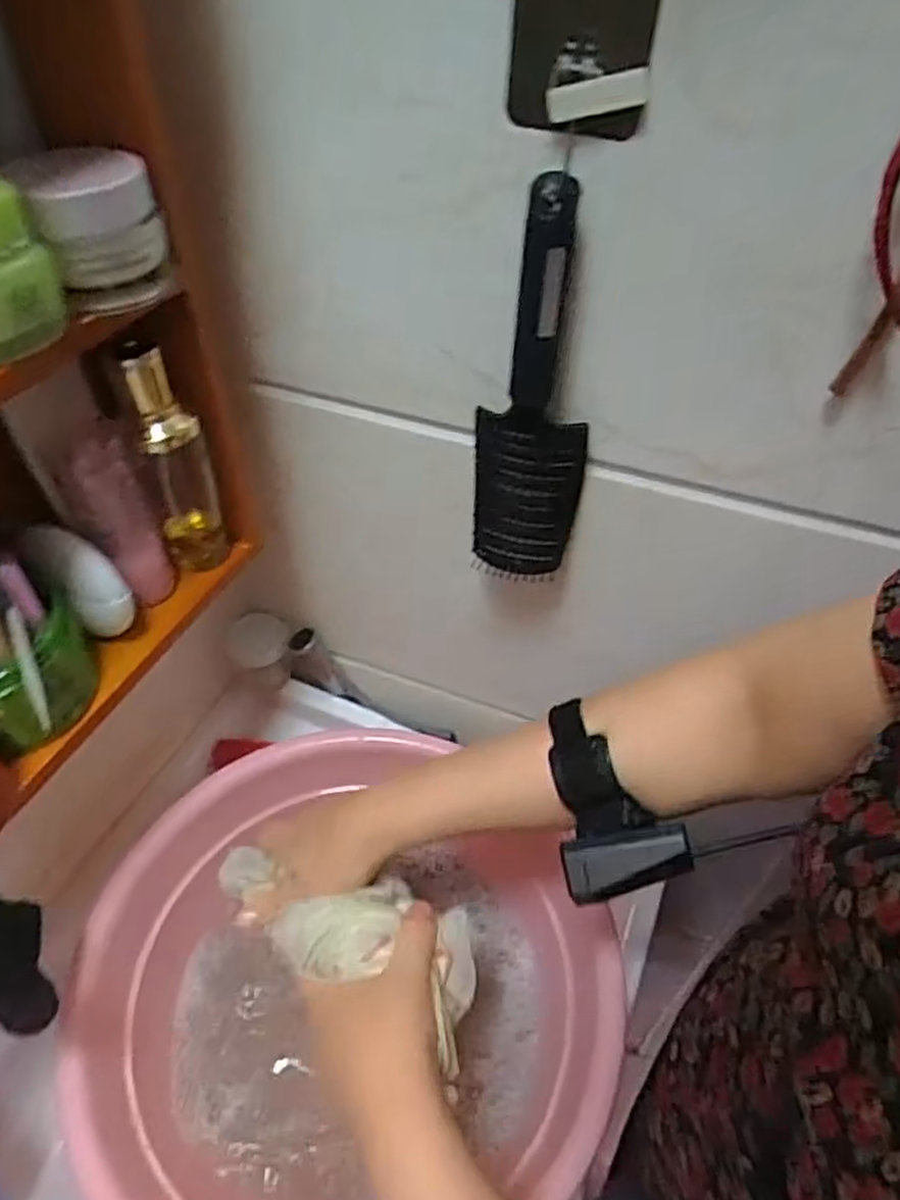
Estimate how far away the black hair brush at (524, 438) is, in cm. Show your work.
Opposite edges: (540, 173), (530, 577)
Actual span across the line of sight: about 24.0 cm
Span in the image = sqrt((540 - 530)^2 + (577 - 173)^2) = 404 px
Focal length: about 750 px
Depth = focal length * actual span / span in the image = 750 * 24.0 / 404 = 44.6 cm
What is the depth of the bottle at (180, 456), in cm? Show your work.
Opposite edges: (136, 341), (209, 569)
Actual span across the line of sight: about 15.2 cm
Span in the image = sqrt((209 - 136)^2 + (569 - 341)^2) = 239 px
Depth = focal length * actual span / span in the image = 750 * 15.2 / 239 = 47.7 cm
